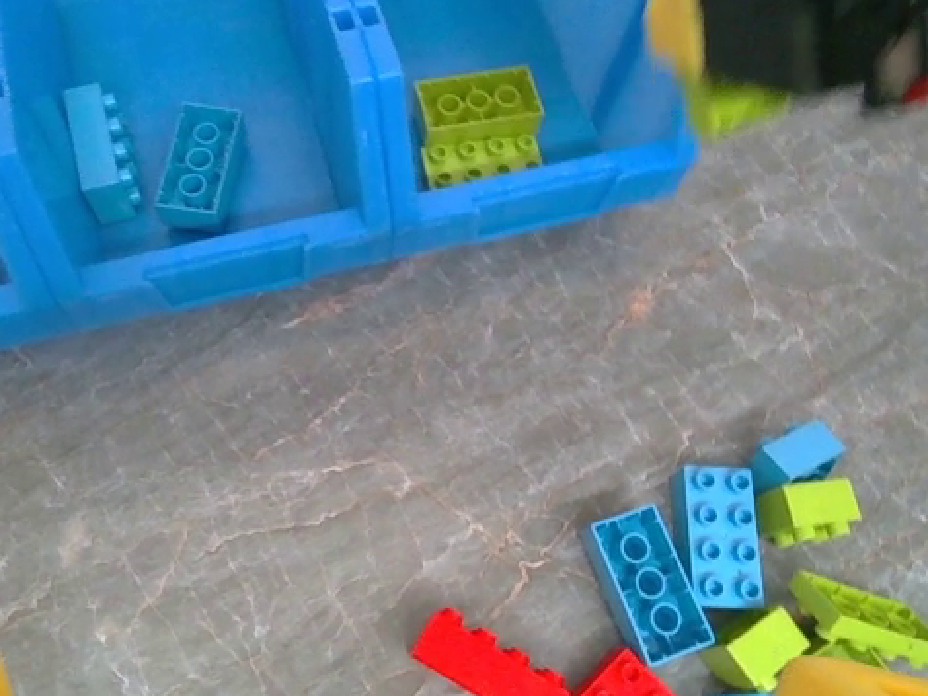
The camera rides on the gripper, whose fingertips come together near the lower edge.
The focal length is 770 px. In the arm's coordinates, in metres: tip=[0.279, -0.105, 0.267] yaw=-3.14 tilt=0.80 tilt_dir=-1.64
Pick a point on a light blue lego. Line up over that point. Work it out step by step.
Light blue lego: pixel (634, 562)
Spot straight below the gripper: (354, 684)
Error right in the picture ≈ 0.122 m
Error up in the picture ≈ 0.050 m
Picture right, in the arm's axes = (cos(yaw), sin(yaw)) = (cos(-3.14), sin(-3.14)) = (-1.000, -0.002)
Picture up, in the arm's axes = (-sin(yaw), cos(yaw)) = (0.002, -1.000)
Move = error right * picture right + error up * picture up = 0.122 * (-1.000, -0.002) + 0.050 * (0.002, -1.000) = (-0.122, -0.050) m
Goal = tip + move = (0.279, -0.105) + (-0.122, -0.050) = (0.157, -0.155) m
Length of the move = sqrt((-0.122)^2 + (-0.050)^2) = 0.132 m
Lined up already (within 0.02 m)? 0.132 >= 0.02, so no
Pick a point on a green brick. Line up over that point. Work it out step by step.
Green brick: pixel (860, 618)
Spot straight below the gripper: (354, 684)
Error right in the picture ≈ 0.215 m
Error up in the picture ≈ 0.025 m
Picture right, in the arm's axes = (cos(yaw), sin(yaw)) = (cos(-3.14), sin(-3.14)) = (-1.000, -0.002)
Picture up, in the arm's axes = (-sin(yaw), cos(yaw)) = (0.002, -1.000)
Move = error right * picture right + error up * picture up = 0.215 * (-1.000, -0.002) + 0.025 * (0.002, -1.000) = (-0.215, -0.025) m
Goal = tip + move = (0.279, -0.105) + (-0.215, -0.025) = (0.064, -0.130) m
Length of the move = sqrt((-0.215)^2 + (-0.025)^2) = 0.216 m
Lined up already (within 0.02 m)? 0.216 >= 0.02, so no
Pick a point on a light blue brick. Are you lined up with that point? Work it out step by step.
Light blue brick: pixel (712, 498)
Spot straight below the gripper: (354, 684)
Error right in the picture ≈ 0.163 m
Error up in the picture ≈ 0.079 m
Picture right, in the arm's axes = (cos(yaw), sin(yaw)) = (cos(-3.14), sin(-3.14)) = (-1.000, -0.002)
Picture up, in the arm's axes = (-sin(yaw), cos(yaw)) = (0.002, -1.000)
Move = error right * picture right + error up * picture up = 0.163 * (-1.000, -0.002) + 0.079 * (0.002, -1.000) = (-0.163, -0.079) m
Goal = tip + move = (0.279, -0.105) + (-0.163, -0.079) = (0.116, -0.184) m
Length of the move = sqrt((-0.163)^2 + (-0.079)^2) = 0.181 m
Lined up (within 0.02 m)? 0.181 >= 0.02, so no
